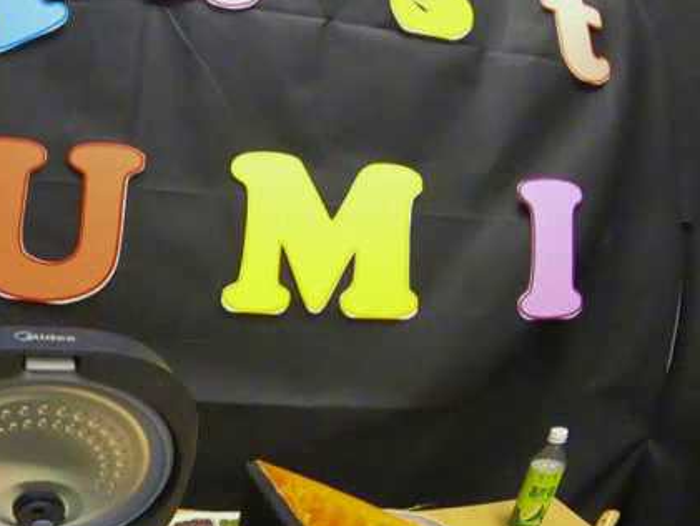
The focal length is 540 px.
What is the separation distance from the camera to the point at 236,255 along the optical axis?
2.933ft

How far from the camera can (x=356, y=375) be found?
961mm

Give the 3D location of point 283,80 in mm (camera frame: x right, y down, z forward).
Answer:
(-103, -374, 916)

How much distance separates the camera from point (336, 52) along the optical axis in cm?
94.5

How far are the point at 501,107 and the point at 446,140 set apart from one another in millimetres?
166

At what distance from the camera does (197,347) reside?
870mm

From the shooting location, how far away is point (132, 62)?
2.703ft

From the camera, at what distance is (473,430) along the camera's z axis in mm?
1050

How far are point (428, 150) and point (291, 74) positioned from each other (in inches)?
11.99

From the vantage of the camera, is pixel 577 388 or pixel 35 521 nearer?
pixel 35 521

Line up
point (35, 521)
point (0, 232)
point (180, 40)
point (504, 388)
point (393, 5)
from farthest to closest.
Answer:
1. point (504, 388)
2. point (393, 5)
3. point (180, 40)
4. point (0, 232)
5. point (35, 521)

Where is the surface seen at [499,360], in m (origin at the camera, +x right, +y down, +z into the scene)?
(0.318, 0.217, 1.045)

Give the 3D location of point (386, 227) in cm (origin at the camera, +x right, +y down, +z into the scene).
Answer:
(6.9, -7.2, 97.8)

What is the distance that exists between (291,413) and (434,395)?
28.5 cm

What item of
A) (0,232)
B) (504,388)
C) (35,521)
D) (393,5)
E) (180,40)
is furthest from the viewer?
(504,388)

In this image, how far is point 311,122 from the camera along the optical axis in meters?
0.94

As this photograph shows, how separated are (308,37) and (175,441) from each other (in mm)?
850

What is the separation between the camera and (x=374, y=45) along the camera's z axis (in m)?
0.96

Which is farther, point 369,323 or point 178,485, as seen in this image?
point 369,323

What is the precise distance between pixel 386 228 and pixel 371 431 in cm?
42.7

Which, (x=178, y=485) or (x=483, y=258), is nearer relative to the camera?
(x=178, y=485)

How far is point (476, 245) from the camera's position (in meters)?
1.03

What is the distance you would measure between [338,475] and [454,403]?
0.897 ft
